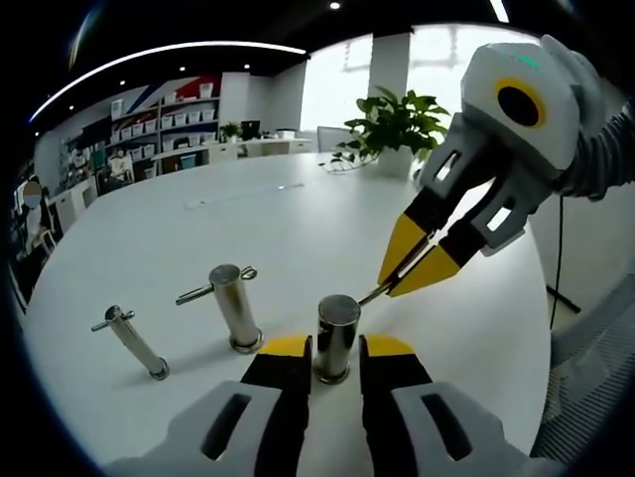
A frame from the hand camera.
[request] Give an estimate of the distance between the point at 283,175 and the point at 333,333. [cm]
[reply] 60 cm
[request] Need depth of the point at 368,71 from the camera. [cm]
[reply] 247 cm
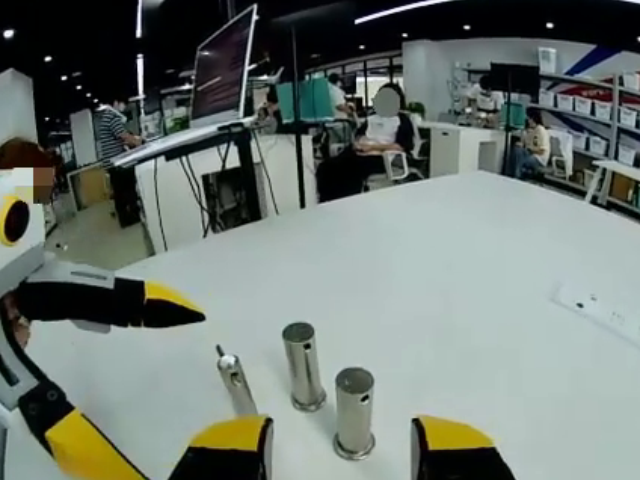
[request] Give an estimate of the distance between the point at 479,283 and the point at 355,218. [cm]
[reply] 26 cm
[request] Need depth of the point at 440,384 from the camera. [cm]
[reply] 21 cm
